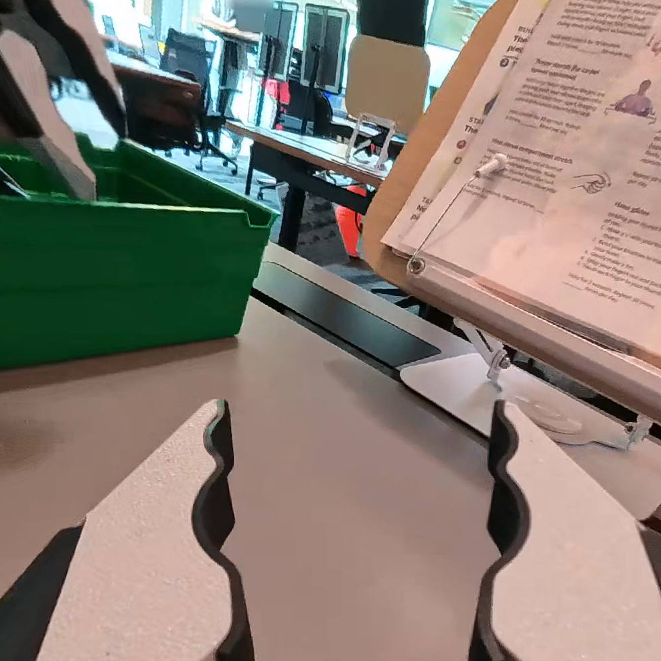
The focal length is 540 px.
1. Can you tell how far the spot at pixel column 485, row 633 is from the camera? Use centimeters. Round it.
~6 cm
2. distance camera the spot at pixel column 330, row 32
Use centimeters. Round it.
~282 cm
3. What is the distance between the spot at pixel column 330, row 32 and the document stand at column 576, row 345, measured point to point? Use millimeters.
~2827 mm
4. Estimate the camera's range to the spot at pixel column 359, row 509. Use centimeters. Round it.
~29 cm
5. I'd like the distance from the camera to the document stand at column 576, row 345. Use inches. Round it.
~12 in
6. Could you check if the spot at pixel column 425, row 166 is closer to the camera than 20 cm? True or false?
false
